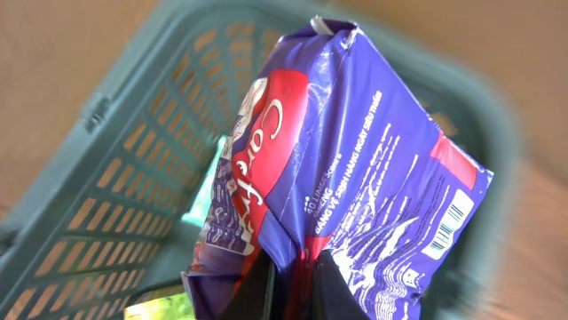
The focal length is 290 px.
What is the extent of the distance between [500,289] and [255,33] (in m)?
0.559

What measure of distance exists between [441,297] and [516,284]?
41.6 cm

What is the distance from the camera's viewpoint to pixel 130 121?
23.8 cm

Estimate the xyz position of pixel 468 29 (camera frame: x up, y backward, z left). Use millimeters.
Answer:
(214, -467, -299)

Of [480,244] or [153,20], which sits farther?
[153,20]

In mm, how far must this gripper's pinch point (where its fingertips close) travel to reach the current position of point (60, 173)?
192

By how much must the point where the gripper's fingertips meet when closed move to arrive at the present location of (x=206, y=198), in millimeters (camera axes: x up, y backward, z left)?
(-22, -333, 117)

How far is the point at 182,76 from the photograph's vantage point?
0.280 metres

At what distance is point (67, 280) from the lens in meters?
0.247

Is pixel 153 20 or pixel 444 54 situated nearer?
pixel 153 20

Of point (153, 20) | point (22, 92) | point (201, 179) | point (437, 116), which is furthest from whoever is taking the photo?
point (22, 92)

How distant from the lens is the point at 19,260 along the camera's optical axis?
0.193m

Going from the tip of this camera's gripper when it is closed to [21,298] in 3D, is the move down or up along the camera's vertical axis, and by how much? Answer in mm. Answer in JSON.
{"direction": "down", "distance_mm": 66}

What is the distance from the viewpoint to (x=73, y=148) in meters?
0.207

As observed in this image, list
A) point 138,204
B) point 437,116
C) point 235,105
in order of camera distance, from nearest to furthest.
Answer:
point 437,116
point 138,204
point 235,105

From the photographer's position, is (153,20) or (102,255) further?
(102,255)

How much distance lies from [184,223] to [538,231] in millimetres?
617

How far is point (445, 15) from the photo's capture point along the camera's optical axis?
1.546ft

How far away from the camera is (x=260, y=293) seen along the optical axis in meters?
0.065

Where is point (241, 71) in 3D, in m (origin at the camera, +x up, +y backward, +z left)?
(0.108, -0.348, 0.053)

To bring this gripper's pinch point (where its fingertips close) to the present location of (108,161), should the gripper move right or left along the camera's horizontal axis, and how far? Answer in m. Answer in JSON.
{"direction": "left", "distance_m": 0.143}

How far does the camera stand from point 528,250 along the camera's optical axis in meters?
0.506

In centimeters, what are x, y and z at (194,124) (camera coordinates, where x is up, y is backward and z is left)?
(4.4, -35.3, 11.1)

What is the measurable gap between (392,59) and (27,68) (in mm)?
592

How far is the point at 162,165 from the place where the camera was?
1.051ft

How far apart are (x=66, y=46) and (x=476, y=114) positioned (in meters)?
0.636

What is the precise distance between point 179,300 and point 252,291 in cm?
34.2
